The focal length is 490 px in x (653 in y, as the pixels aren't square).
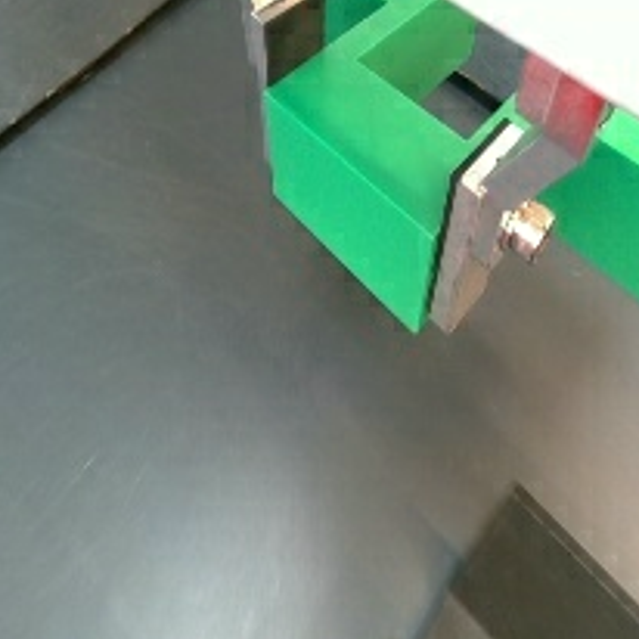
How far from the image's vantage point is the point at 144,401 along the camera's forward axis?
210mm

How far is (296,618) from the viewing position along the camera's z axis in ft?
0.589

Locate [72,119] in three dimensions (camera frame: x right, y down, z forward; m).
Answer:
(-0.136, -0.083, 0.269)

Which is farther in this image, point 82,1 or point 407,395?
point 82,1

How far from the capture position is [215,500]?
0.639 ft

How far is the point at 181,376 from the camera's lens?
0.702ft

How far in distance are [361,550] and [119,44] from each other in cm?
25.6

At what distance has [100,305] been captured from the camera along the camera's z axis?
0.744 ft

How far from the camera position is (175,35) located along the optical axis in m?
0.294

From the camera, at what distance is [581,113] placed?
89mm

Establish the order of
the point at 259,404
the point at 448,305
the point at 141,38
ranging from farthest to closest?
the point at 141,38 → the point at 259,404 → the point at 448,305

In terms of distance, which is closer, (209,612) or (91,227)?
(209,612)

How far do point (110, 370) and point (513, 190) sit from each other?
0.178 m

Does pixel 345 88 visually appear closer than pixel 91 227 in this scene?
Yes

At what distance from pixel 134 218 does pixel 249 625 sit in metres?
0.154

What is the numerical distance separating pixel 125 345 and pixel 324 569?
0.113 metres

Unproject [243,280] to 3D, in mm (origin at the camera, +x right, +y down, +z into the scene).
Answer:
(-36, -14, 232)

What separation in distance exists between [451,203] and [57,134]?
0.235m

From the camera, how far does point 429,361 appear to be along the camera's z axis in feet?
0.711

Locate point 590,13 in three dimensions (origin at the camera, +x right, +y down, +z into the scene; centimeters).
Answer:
(3.6, -3.0, 6.2)

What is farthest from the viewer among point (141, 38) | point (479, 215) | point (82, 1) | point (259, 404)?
point (141, 38)

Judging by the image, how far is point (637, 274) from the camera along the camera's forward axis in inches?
5.78

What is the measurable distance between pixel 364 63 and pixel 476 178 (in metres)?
0.069
